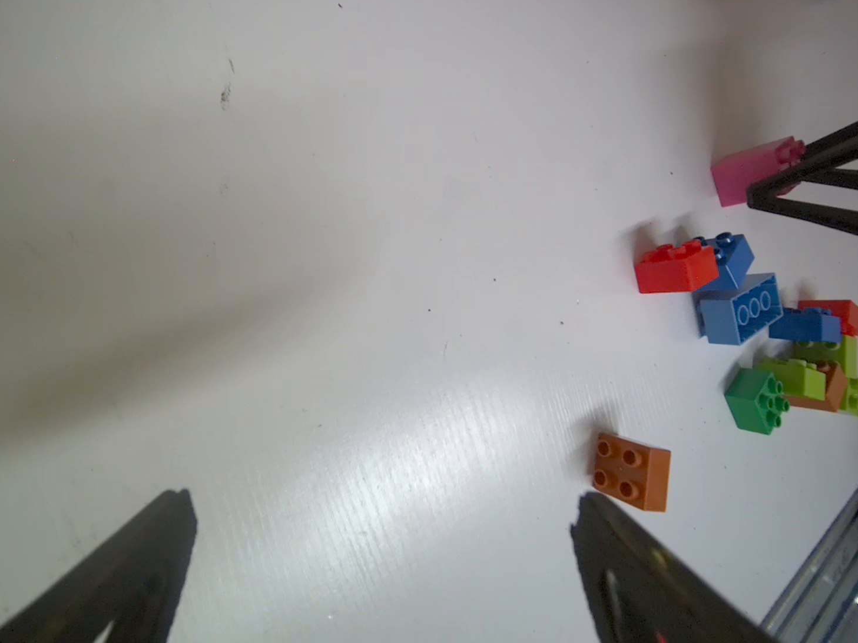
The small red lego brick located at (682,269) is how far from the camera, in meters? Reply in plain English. The depth of the small red lego brick located at (682,269) is 0.239 m.
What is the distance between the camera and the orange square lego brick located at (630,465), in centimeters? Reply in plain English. From where the picture was taken, the orange square lego brick located at (630,465) is about 22.7 cm away.
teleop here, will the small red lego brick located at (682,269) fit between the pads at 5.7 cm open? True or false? True.
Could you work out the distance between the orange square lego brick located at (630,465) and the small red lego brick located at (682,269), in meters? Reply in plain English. The straight-line distance between the orange square lego brick located at (630,465) and the small red lego brick located at (682,269) is 0.114 m.
